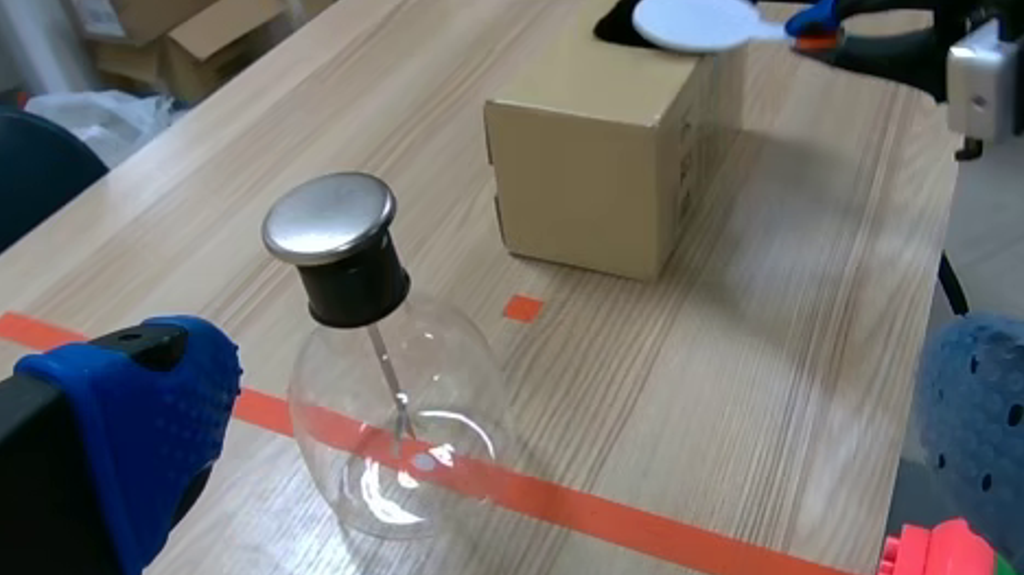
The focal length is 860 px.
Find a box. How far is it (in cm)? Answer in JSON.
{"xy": [607, 136], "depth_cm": 43.9}
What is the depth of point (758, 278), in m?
0.48
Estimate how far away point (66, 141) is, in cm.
66.9
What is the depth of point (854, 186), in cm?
53.1
